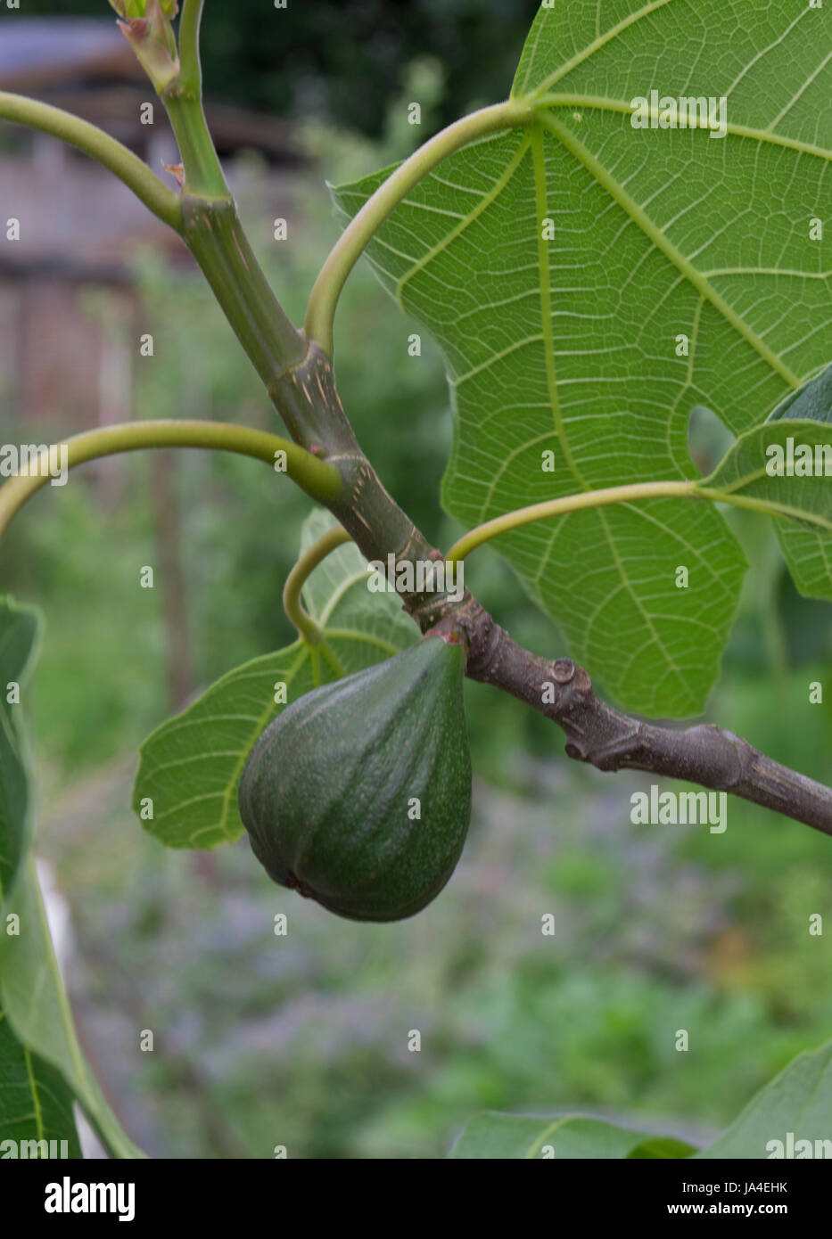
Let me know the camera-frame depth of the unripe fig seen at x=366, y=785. approx. 32.4 centimetres
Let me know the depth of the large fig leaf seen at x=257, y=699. approx. 42.4 centimetres
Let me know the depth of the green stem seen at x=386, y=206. approx. 33.5 centimetres
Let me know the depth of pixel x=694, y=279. approx. 37.1 centimetres
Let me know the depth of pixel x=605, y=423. approx. 39.4 centimetres
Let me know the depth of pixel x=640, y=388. approx. 38.6 centimetres
